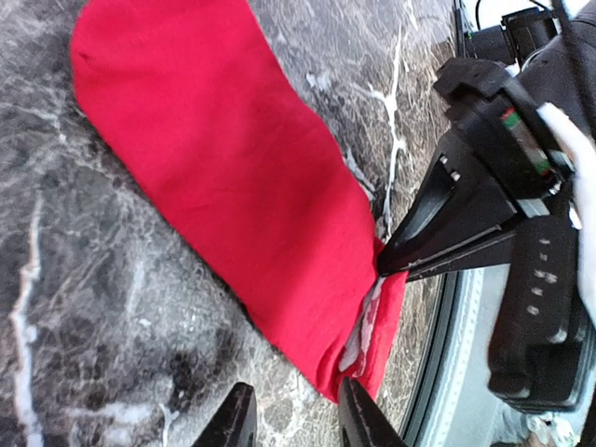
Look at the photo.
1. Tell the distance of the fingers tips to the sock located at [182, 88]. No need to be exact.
Close to 10 cm.
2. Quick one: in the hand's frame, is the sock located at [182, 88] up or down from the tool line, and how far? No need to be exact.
The gripper should go 9 cm up.
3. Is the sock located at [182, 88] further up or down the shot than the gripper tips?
The sock located at [182, 88] is further up in the shot.
